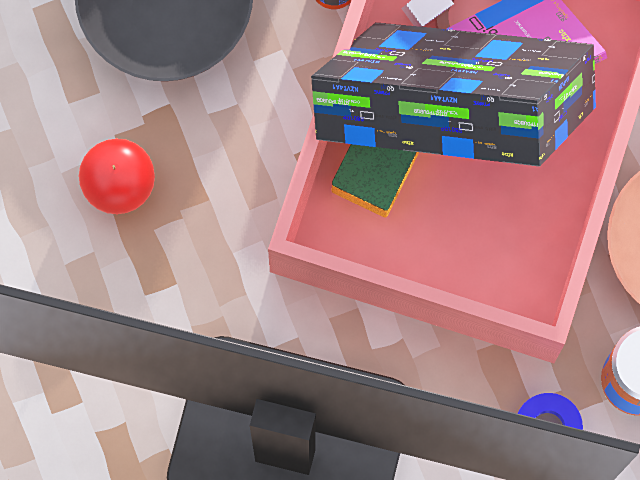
Query: Is pixel [138, 330] or is the block at [425, 10] the farther one from the camera?
Result: block at [425, 10]
Query: What's the length of the vector from the block at [425, 10] to pixel [138, 330]? Answer in m. Just the number.
Result: 0.65
Query: Distance of the box at [455, 93] relative to pixel [221, 124]? Answer in m. Just the number.
Result: 0.32
Query: Determine whether pixel [221, 124] is positioned at a distance of less than 1 m from the camera. Write 1 for yes and 0 for no.
Result: 0
Query: How far from the camera would you say pixel [9, 472] is? Answer in m. Just the number.
Result: 2.79
Query: How far does the box at [455, 93] lie from the point of view of this shot? Answer in m. Just the number.
Result: 2.63
